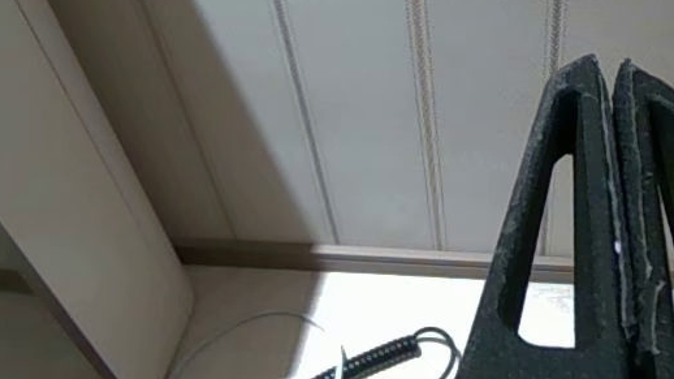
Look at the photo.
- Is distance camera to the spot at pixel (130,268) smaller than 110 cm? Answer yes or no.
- Yes.
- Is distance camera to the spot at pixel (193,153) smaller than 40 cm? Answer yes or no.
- No.
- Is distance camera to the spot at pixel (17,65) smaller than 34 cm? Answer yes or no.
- No.
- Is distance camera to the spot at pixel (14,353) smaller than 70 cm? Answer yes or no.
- No.
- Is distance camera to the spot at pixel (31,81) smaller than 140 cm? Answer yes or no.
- Yes.
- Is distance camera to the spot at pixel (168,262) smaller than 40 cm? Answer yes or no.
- No.
